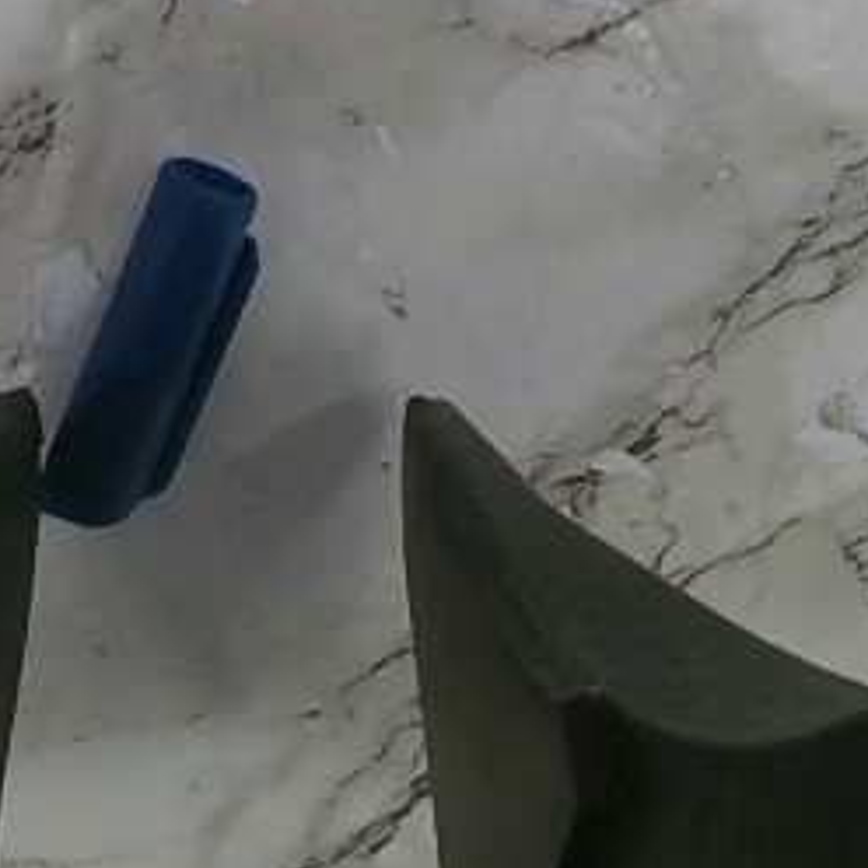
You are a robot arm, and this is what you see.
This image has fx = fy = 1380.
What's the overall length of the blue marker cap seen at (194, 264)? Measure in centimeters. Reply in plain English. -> It's about 4.3 centimeters long.
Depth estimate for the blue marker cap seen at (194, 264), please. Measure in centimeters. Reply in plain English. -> 14.6 centimeters.
